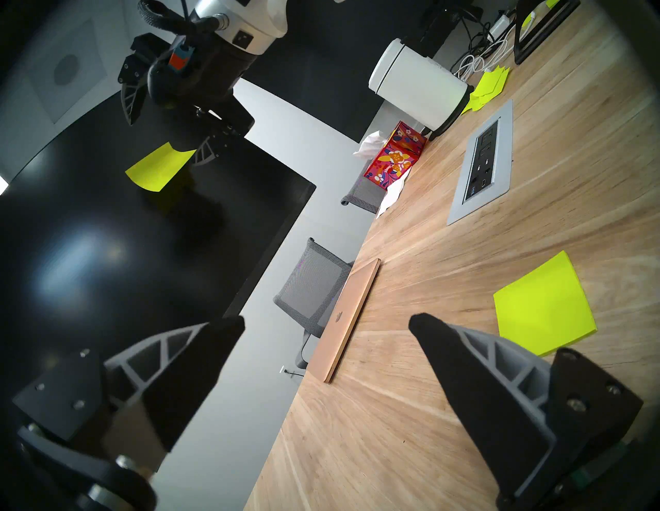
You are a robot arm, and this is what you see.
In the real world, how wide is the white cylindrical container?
My estimate is 6.4 inches.
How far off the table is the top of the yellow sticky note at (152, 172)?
It reaches 16.6 inches.
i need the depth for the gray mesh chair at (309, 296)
About 54.9 inches from the camera.
